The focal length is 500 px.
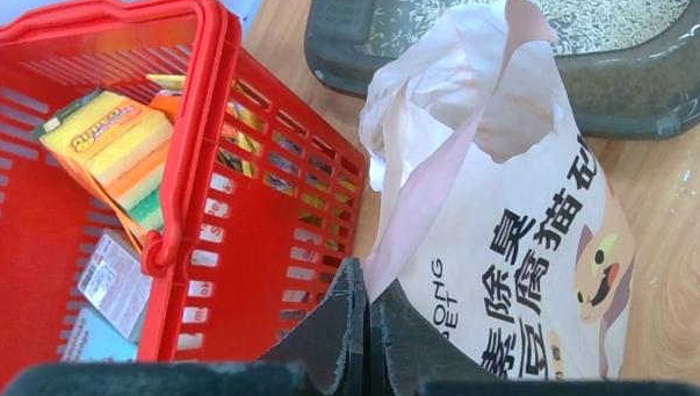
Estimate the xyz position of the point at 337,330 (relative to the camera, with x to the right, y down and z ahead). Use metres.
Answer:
(-0.002, 0.025, 0.093)

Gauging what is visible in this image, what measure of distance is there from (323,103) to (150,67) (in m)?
0.190

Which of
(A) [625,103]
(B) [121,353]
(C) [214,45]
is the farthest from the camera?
(B) [121,353]

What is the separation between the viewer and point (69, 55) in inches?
16.07

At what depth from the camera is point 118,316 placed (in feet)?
1.545

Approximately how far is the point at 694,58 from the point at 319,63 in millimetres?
288

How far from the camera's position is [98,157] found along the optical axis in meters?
0.386

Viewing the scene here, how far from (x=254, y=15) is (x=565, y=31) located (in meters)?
0.372

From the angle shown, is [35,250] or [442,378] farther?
[35,250]

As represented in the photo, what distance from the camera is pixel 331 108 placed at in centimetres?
52.9

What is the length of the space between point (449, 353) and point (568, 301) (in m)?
0.192

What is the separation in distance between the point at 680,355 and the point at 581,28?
0.856 feet

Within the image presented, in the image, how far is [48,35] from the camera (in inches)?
15.06

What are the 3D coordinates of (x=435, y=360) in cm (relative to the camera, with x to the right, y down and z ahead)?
(1.4, 2.6, 8.0)

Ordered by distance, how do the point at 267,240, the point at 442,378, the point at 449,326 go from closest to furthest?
the point at 442,378 → the point at 449,326 → the point at 267,240

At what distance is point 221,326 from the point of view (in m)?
0.321

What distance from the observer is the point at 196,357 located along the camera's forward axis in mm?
303

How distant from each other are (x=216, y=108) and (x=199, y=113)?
1.4cm

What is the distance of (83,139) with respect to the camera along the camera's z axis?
16.08 inches

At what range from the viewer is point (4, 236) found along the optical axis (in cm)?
46.8

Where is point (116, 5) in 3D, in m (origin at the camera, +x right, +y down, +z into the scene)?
(-0.147, -0.122, 0.326)

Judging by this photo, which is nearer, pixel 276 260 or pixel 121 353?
pixel 276 260

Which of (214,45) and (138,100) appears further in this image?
(138,100)
